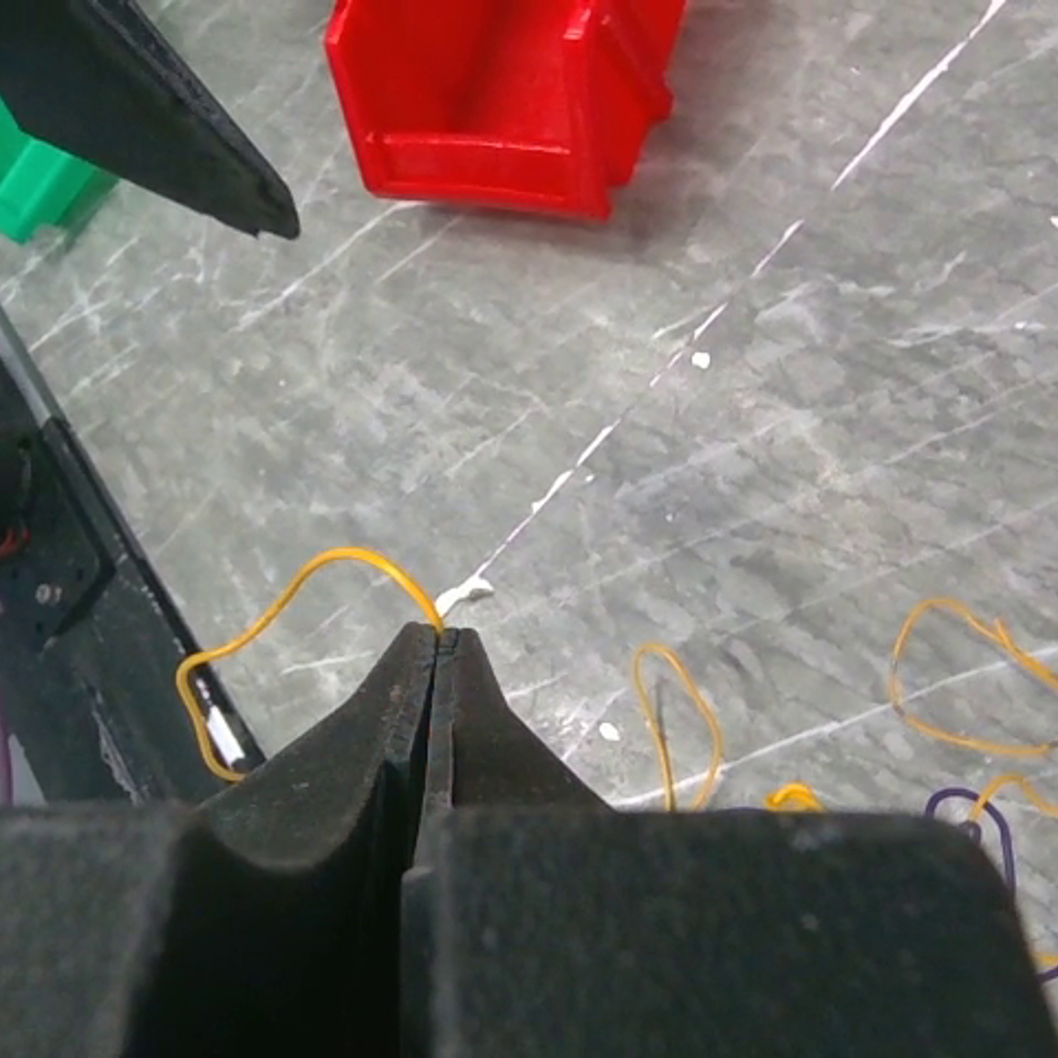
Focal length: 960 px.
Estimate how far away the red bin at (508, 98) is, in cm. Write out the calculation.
Real span ≈ 13.2 cm
Opposite edges: (344, 110), (668, 110)
Span in pixels = 668 − 344 = 324 px
Distance from the camera = focal length × real span / span in pixels = 960 × 13.2 / 324 = 39.1 cm
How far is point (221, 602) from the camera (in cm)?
46.3
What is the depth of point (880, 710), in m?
0.31
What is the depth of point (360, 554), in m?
0.42
